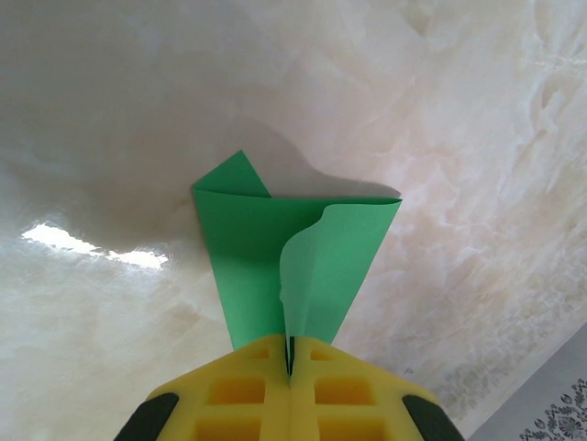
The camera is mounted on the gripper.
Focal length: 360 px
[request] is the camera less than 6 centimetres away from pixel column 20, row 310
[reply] No.
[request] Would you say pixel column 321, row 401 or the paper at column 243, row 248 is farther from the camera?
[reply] The paper at column 243, row 248.
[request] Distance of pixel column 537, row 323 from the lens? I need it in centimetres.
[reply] ~37.1 centimetres.
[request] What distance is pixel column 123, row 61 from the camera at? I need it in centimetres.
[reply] ~6.9 centimetres.
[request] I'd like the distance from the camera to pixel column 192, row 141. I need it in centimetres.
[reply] ~8.4 centimetres.
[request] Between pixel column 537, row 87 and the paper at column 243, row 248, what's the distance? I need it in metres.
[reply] ~0.131 metres.
